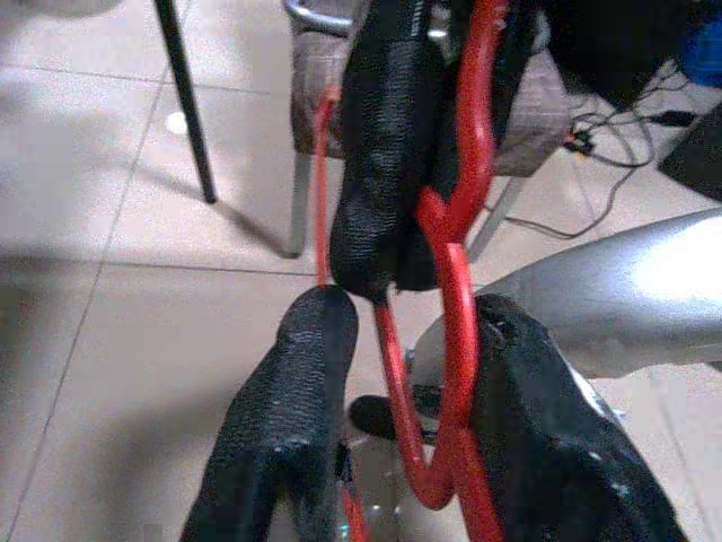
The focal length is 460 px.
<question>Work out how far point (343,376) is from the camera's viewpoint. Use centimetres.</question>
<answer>I'd estimate 7.8 cm.</answer>
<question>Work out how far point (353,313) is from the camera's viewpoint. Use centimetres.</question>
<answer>I'd estimate 10.1 cm.</answer>
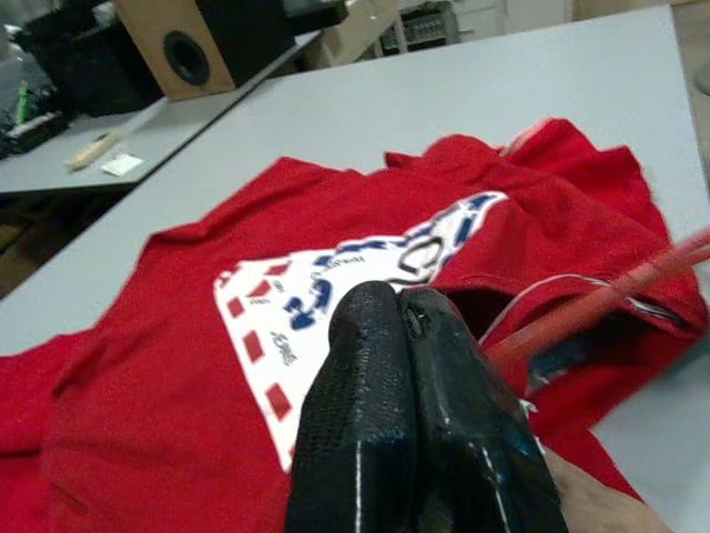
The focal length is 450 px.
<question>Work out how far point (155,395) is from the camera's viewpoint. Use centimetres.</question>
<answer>I'd estimate 30.1 cm.</answer>
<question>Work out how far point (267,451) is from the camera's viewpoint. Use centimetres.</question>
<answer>I'd estimate 24.9 cm.</answer>
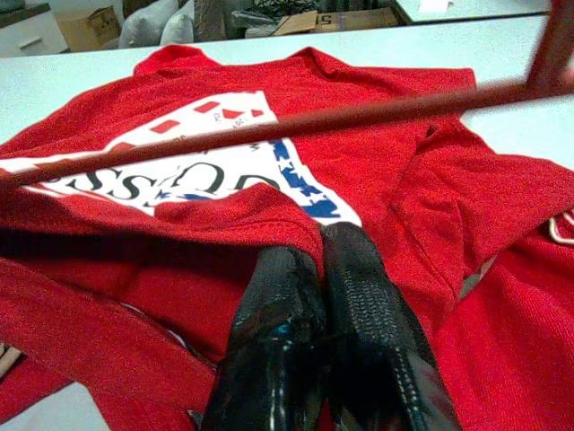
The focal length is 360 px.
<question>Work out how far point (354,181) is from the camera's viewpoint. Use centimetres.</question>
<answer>I'd estimate 22.2 cm.</answer>
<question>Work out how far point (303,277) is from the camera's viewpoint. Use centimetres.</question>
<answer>I'd estimate 6.8 cm.</answer>
